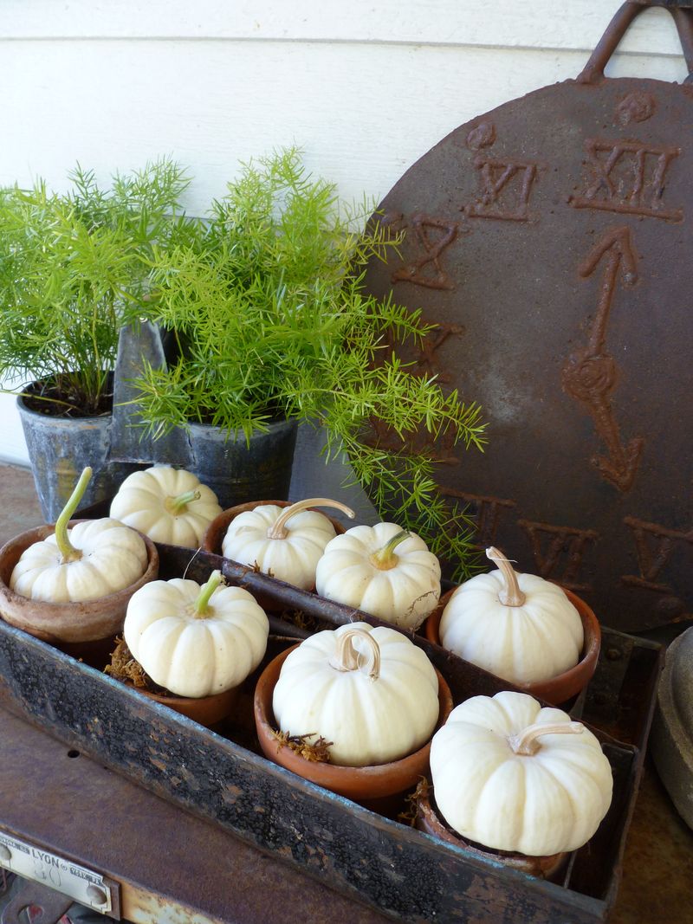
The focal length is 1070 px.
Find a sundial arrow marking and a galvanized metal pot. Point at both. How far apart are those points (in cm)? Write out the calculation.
Sundial arrow marking: pixel (599, 365), depth ≈ 70.6 cm
Galvanized metal pot: pixel (195, 441), depth ≈ 74.2 cm
Offset across the image ≈ 27.7 cm
Depth offset = 74.2 - 70.6 = 3.6 cm
Total distance = √(offset across the image² + depth offset²) = √(27.7² + 3.6²) = 27.9 cm
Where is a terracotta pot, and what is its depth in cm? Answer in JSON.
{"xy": [332, 772], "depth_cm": 50.6}
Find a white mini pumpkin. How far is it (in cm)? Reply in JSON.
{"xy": [520, 776], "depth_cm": 48.8}
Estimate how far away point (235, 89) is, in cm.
79.0
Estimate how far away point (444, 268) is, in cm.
73.4
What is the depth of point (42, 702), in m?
0.60
